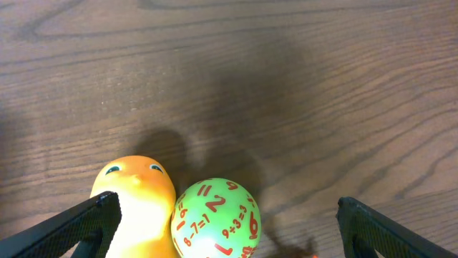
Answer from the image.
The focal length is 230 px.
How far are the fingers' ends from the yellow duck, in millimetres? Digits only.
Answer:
87
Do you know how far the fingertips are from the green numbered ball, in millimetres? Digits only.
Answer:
57
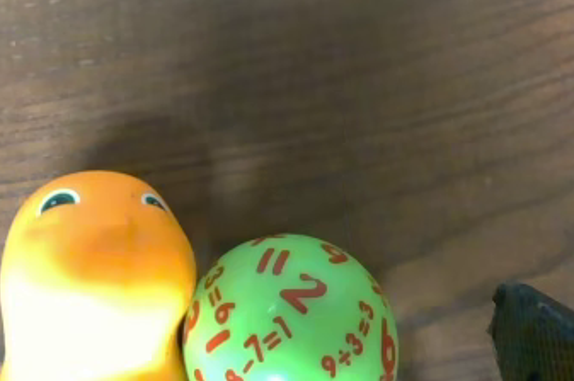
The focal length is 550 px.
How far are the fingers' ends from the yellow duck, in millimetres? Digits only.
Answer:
68
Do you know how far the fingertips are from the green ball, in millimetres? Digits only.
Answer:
58
